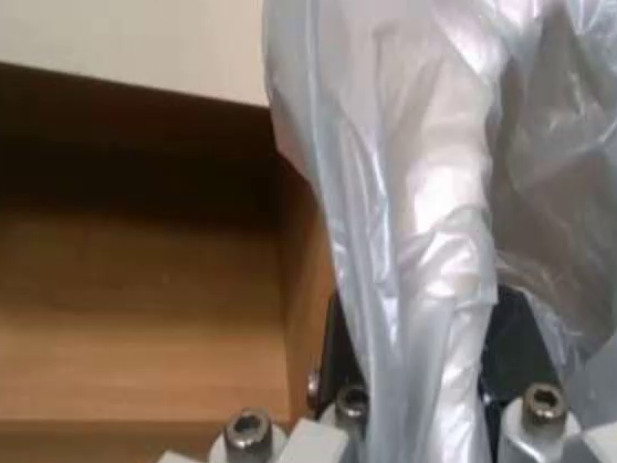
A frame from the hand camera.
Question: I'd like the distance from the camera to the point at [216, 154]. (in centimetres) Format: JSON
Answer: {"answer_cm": 64.5}

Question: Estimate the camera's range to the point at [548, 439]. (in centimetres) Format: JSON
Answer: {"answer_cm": 8.9}

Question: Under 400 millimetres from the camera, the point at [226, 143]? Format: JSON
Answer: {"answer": false}

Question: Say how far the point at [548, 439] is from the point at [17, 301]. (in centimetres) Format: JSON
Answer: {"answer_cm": 46.9}

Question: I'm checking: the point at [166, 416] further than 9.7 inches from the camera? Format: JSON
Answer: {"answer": true}

